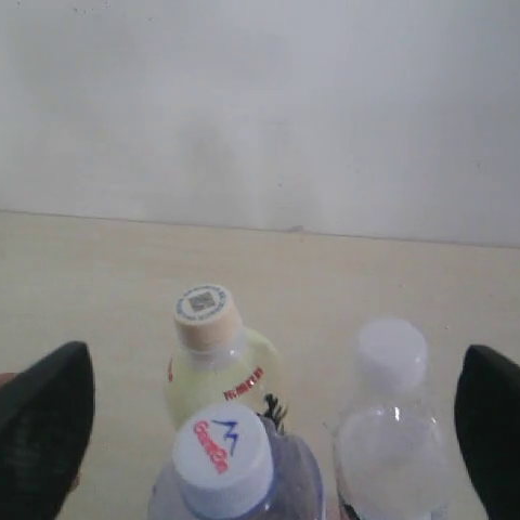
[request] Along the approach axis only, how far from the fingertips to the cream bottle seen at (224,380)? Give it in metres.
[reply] 0.12 metres
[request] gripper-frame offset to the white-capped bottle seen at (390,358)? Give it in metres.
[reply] right: 0.05 metres, down: 0.06 metres, forward: 0.10 metres
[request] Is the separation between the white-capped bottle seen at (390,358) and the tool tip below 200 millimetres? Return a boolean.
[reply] true
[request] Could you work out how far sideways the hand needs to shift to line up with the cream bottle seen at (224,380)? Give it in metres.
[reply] left: 0.03 metres
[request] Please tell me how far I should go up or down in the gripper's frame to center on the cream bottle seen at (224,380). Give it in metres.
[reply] down: 0.08 metres
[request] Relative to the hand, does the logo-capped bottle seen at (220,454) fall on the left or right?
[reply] left
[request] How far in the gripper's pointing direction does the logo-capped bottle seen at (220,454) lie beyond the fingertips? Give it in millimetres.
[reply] 37 millimetres
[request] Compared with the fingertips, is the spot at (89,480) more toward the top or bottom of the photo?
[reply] bottom
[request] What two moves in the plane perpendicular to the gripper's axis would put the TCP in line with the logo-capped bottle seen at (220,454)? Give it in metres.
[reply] left: 0.02 metres, down: 0.05 metres
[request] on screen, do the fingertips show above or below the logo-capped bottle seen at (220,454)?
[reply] above
